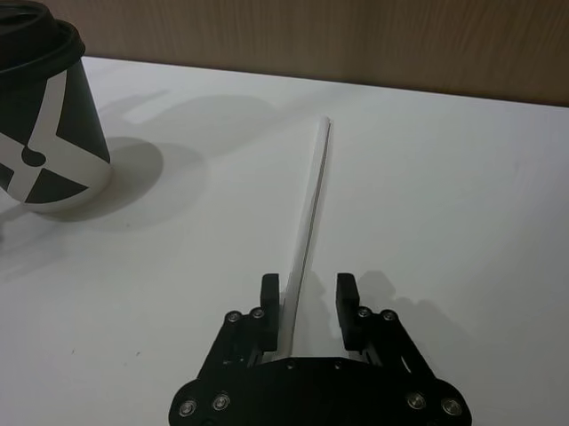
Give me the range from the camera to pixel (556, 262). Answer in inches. ~8.0 in
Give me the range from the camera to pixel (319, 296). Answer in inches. ~7.4 in
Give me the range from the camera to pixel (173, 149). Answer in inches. ~10.8 in
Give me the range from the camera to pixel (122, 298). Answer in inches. ~7.3 in
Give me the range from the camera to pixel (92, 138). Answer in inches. ~8.4 in
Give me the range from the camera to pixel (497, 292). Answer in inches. ~7.4 in
